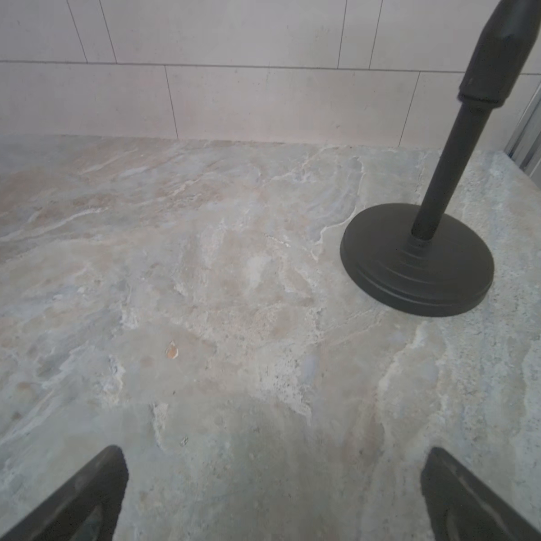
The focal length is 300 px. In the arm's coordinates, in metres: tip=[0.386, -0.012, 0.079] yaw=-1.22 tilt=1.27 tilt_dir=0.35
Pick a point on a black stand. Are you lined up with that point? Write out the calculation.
Black stand: at (415, 258)
Where the gripper would land, going straight down: (271, 515)
Error right in the picture ~ 0.108 m
Error up in the picture ~ 0.148 m
Picture right, in the arm's axes = (cos(yaw), sin(yaw)) = (cos(-1.22), sin(-1.22)) = (0.344, -0.939)
Picture up, in the arm's axes = (-sin(yaw), cos(yaw)) = (0.939, 0.344)
Move = error right * picture right + error up * picture up = 0.108 * (0.344, -0.939) + 0.148 * (0.939, 0.344) = (0.176, -0.050) m
Goal = tip + move = (0.386, -0.012) + (0.176, -0.050) = (0.562, -0.062) m
Distance to move = sqrt(0.176**2 + (-0.050)**2) = 0.183 m
Lined up (within 0.02 m)? 0.183 >= 0.02, so no
